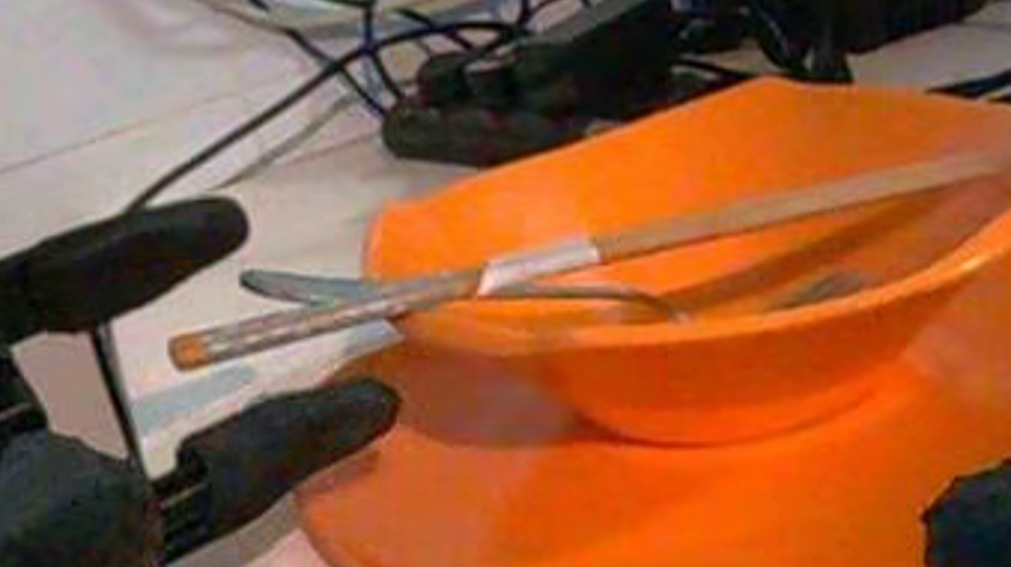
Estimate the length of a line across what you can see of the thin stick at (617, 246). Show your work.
Physical span ≈ 21.7 cm
Endpoints: (171, 355), (991, 155)
Span in the image = sqrt((991 - 171)^2 + (355 - 155)^2) = 844 px
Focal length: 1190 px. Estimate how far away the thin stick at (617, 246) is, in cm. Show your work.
Depth = focal length * physical span / span in the image = 1190 * 21.7 / 844 = 30.6 cm
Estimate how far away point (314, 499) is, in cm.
33.1
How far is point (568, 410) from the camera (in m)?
0.34
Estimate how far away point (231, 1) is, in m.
0.73
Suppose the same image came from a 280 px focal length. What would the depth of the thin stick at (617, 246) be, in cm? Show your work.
Depth = focal length * physical span / span in the image = 280 * 21.7 / 844 = 7.2 cm
